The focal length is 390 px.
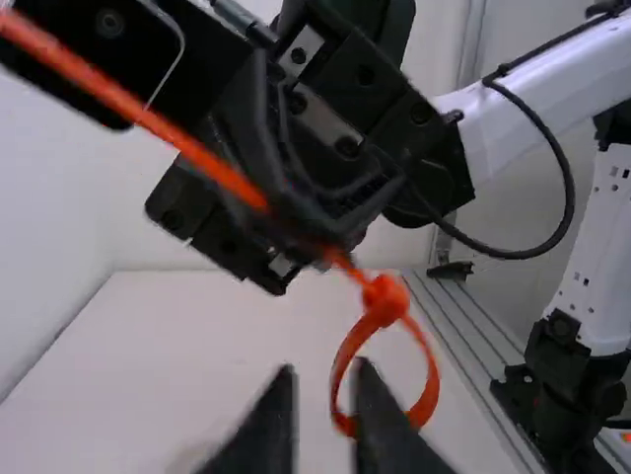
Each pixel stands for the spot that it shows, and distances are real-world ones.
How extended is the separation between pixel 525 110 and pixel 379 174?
0.596ft

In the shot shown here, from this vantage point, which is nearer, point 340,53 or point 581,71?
point 340,53

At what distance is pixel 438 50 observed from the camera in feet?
2.647

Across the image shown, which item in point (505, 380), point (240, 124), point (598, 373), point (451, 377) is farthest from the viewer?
point (451, 377)

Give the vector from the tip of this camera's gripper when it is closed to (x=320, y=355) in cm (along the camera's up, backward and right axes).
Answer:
(-16.1, -56.4, -0.6)

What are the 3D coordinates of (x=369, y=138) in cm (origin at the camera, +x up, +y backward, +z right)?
(3.6, -13.7, 1.6)

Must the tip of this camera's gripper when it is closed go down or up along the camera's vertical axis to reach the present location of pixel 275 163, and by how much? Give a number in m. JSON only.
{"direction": "up", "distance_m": 0.049}

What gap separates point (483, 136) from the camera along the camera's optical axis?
0.807 ft

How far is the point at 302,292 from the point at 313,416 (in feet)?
1.160

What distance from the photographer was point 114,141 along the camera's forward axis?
0.802 m

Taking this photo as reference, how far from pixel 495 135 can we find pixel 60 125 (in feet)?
2.550

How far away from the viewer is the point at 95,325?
0.708 metres

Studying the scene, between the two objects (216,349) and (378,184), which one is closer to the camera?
(378,184)

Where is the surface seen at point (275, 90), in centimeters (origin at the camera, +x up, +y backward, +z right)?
(4.1, -10.5, -1.3)

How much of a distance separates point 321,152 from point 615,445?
0.573 m

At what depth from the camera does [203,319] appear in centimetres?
74.4

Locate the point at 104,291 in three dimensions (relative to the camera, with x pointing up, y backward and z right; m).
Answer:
(-0.111, -0.830, -0.478)

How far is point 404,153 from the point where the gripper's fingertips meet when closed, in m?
0.085

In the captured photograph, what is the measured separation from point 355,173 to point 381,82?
0.041 metres

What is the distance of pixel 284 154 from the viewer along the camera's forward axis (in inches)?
3.17

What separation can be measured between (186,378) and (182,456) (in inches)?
6.67

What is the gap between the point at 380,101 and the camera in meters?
0.142

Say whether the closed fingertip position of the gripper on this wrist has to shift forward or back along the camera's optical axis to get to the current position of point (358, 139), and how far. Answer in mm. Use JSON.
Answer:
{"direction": "forward", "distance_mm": 33}

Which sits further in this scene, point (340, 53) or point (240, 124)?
point (340, 53)

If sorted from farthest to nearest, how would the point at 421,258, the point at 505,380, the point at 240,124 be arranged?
the point at 421,258, the point at 505,380, the point at 240,124

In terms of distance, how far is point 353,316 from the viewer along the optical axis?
777mm

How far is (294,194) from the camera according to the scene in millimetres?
68
